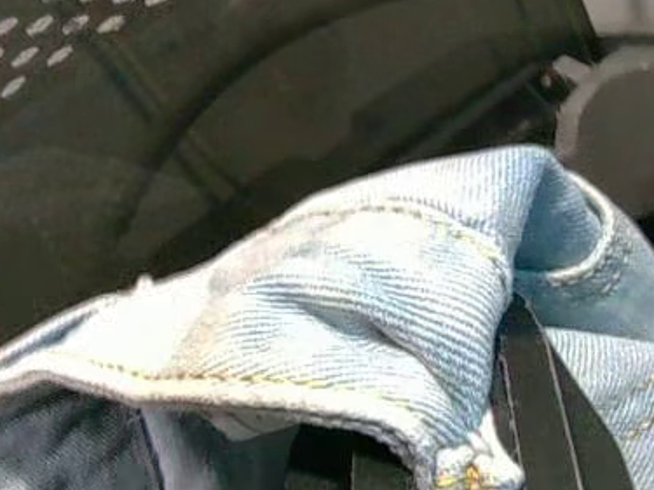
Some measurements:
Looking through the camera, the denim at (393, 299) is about 76 millimeters away.
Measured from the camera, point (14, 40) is 261 millimeters away.
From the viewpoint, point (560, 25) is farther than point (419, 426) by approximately 328 millimeters.
